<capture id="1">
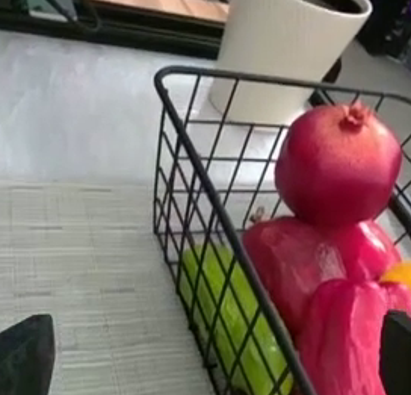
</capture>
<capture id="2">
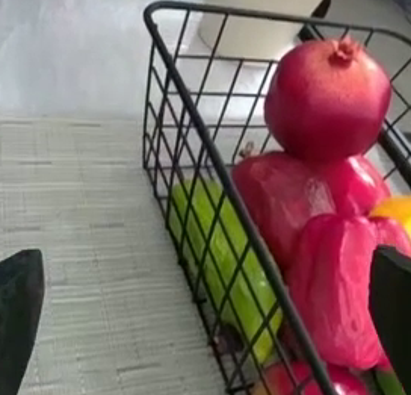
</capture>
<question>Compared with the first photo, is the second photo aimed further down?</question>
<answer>yes</answer>
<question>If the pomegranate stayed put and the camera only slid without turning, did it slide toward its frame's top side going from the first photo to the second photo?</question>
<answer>no</answer>
